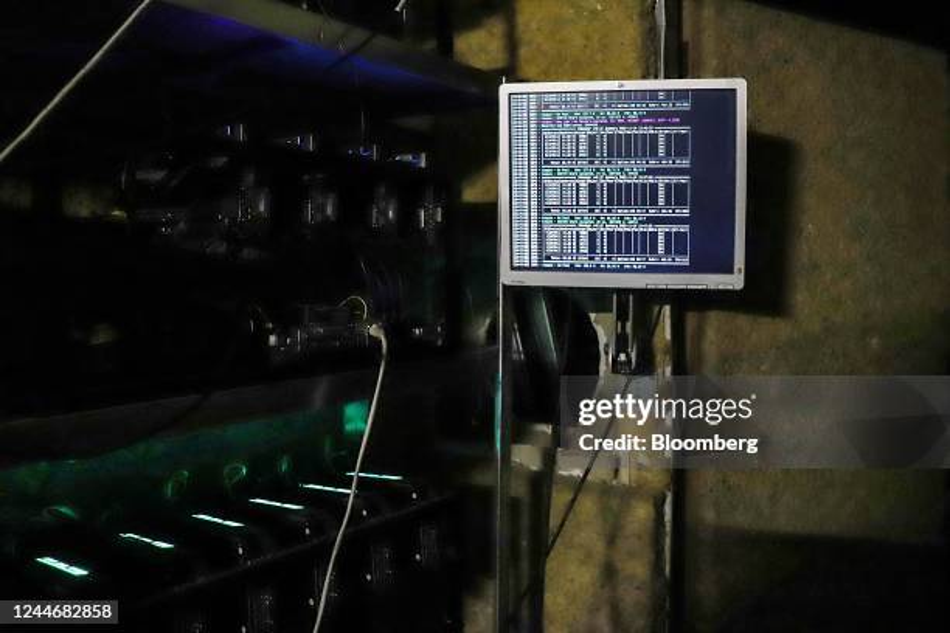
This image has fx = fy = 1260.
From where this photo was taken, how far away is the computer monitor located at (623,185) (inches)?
80.6 in
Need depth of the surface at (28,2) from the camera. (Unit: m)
1.651 m
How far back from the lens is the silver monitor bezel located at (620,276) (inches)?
80.8 in
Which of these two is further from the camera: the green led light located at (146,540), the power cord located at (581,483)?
the power cord
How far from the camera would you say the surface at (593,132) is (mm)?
2045 mm
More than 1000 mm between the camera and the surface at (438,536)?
yes
